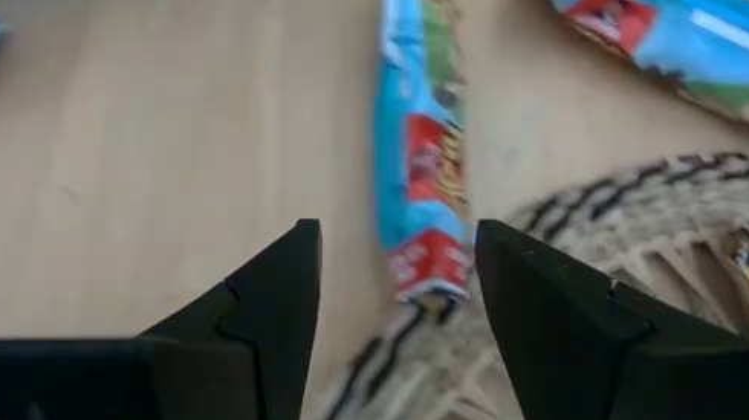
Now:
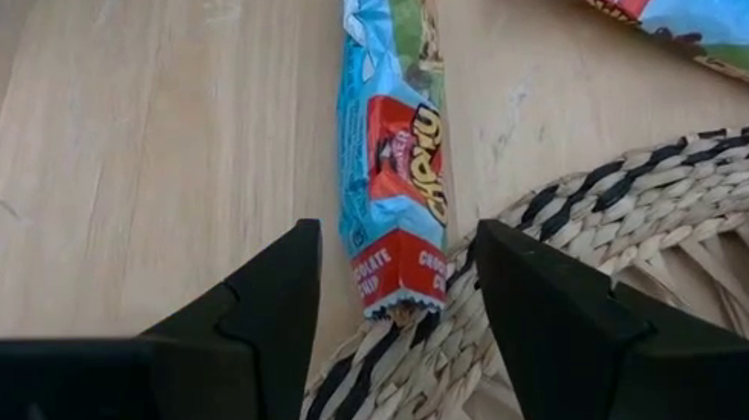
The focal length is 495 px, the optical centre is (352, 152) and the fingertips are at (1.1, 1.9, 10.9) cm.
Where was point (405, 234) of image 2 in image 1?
[437, 232]
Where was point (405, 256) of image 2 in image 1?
[437, 251]
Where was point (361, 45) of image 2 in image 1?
[398, 67]
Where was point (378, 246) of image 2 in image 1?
[414, 241]
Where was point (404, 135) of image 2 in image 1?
[434, 147]
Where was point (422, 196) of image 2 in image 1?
[450, 200]
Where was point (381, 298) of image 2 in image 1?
[415, 285]
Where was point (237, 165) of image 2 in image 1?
[284, 166]
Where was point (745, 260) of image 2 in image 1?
[711, 266]
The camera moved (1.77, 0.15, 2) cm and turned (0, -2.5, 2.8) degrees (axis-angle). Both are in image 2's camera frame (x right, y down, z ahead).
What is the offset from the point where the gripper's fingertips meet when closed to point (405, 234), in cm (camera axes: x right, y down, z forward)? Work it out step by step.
Same point in image 1: (437, 232)
Lens distortion: small
Without the rotation = (437, 232) rotated by (0, 2.5, -2.8) degrees = (463, 228)
Disparity in x = 463 - 405 = 58 px
Pixels from centre = 463 - 352 = 111 px
Depth = (focal length · move right - pixels from centre · move ahead) / disparity = (495 · 1.77 - 111 · 2) / 58 = (876.15 - 222) / 58 = 654.15 / 58 = 11.3 cm
Right of the camera = (x - centre x) · depth / focal length = (405 - 352) · 11.3 / 495 = 1.2 cm
Down from the camera = (y - centre y) · depth / focal length = (234 - 152) · 11.3 / 495 = 1.9 cm
Offset = (right, down, depth) - fingertips = (1.2, 1.9, 11.3) - (1.1, 1.9, 10.9) = (0.1, 0.0, 0.4) cm
Between the fingers? yes
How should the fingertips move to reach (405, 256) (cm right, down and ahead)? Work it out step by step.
Same point in image 1: (437, 251)
Lens distortion: small
Without the rotation = (437, 251) rotated by (0, 2.5, -2.8) degrees = (464, 247)
Disparity in x = 464 - 405 = 59 px
Pixels from centre = 464 - 352 = 112 px
Depth = (focal length · move right - pixels from centre · move ahead) / disparity = (495 · 1.77 - 112 · 2) / 59 = (876.15 - 224) / 59 = 652.15 / 59 = 11.1 cm
Right of the camera = (x - centre x) · depth / focal length = (405 - 352) · 11.1 / 495 = 1.2 cm
Down from the camera = (y - centre y) · depth / focal length = (256 - 152) · 11.1 / 495 = 2.3 cm
Offset = (right, down, depth) - fingertips = (1.2, 2.3, 11.1) - (1.1, 1.9, 10.9) = (0.1, 0.4, 0.2) cm
Between the fingers? yes
